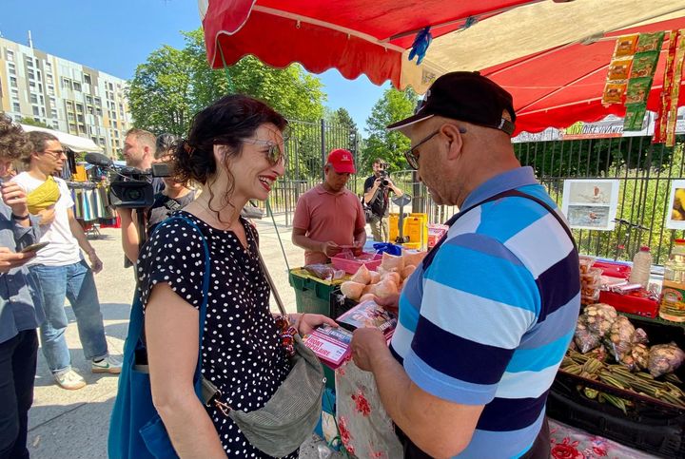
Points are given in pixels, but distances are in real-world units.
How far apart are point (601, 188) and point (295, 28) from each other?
360 centimetres

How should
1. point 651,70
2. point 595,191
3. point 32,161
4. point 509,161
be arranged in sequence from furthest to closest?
1. point 595,191
2. point 32,161
3. point 651,70
4. point 509,161

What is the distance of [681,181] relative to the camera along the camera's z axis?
120 inches

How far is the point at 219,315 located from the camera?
1.08 m

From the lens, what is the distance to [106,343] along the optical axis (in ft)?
11.4

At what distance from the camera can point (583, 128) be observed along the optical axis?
7977 millimetres

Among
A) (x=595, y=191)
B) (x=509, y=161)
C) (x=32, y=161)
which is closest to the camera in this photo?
(x=509, y=161)

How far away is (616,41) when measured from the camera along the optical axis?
8.54 ft

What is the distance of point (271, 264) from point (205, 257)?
6331mm

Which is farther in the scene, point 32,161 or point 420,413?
point 32,161

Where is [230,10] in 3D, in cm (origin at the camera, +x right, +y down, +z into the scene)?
(-42, -83, 130)

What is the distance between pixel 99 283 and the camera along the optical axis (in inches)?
241

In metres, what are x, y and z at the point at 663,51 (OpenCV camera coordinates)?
(2.56, -1.42, 2.75)

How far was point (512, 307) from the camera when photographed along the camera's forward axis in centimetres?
78

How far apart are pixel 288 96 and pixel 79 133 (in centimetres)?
8097

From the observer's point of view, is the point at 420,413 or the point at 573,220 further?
the point at 573,220

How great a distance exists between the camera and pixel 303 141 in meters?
11.0

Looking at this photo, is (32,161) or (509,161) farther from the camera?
(32,161)

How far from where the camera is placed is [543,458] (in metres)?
1.25

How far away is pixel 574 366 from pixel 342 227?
232 centimetres

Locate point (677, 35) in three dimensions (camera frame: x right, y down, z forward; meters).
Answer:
(2.31, -1.34, 2.38)

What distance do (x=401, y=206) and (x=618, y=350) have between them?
2323 mm

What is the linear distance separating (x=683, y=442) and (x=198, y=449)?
1.90 metres
